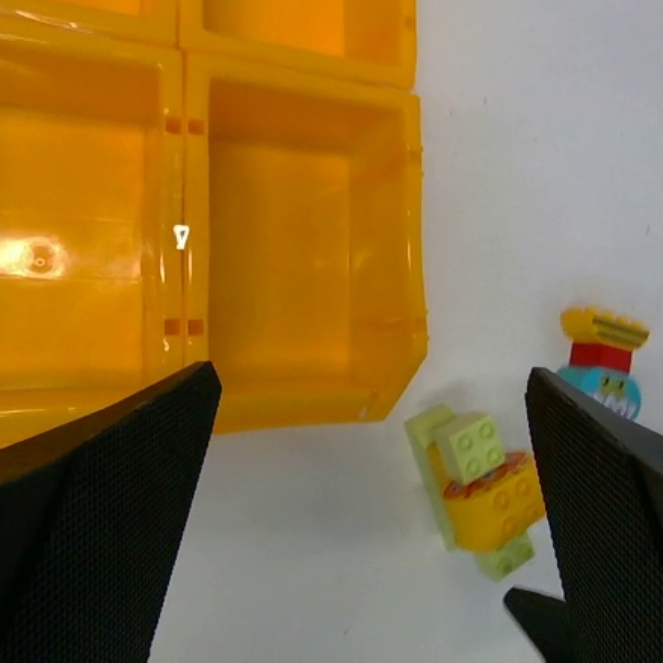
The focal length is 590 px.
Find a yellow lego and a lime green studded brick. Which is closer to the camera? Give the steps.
Yellow lego: at (583, 323), depth ≈ 43.3 cm
Lime green studded brick: at (470, 443), depth ≈ 34.5 cm
Depths: 34.5 < 43.3
Closer to the camera: lime green studded brick
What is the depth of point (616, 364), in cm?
43.3
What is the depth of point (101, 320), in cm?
30.9
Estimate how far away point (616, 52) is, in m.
0.489
